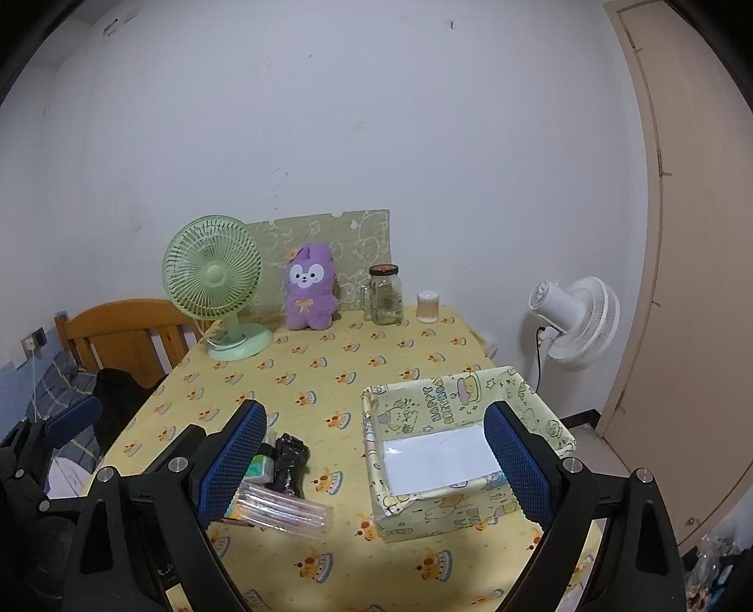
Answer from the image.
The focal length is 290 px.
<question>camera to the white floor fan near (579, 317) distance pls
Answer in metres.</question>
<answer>0.669 metres.</answer>
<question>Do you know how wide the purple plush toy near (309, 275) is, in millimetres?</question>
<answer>120 millimetres.</answer>
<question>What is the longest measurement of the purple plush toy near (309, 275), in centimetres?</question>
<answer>22.4 centimetres.</answer>
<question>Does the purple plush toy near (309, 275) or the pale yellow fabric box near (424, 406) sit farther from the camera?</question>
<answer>The purple plush toy.</answer>
